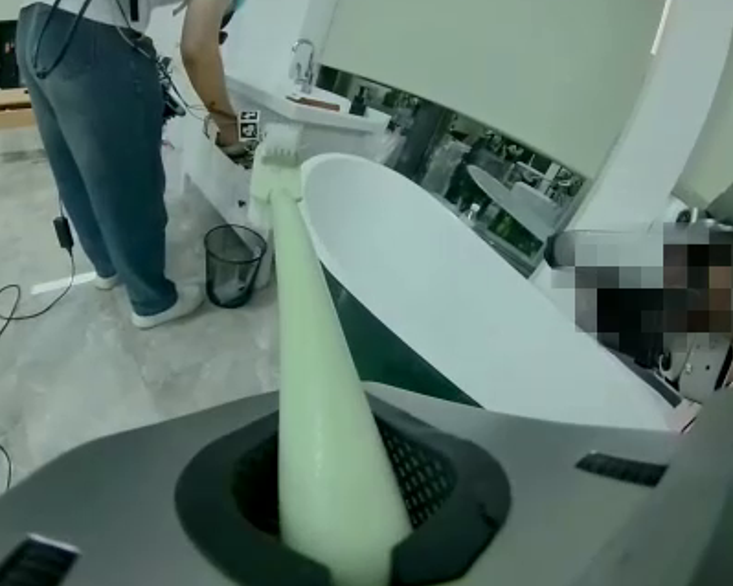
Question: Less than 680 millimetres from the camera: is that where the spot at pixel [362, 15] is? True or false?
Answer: false

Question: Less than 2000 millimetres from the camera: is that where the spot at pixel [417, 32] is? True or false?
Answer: true

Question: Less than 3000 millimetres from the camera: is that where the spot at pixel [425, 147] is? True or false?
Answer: true

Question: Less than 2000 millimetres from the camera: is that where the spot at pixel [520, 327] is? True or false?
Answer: true

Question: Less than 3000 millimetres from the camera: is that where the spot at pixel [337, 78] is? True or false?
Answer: true

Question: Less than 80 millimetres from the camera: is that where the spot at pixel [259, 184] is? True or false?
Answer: false

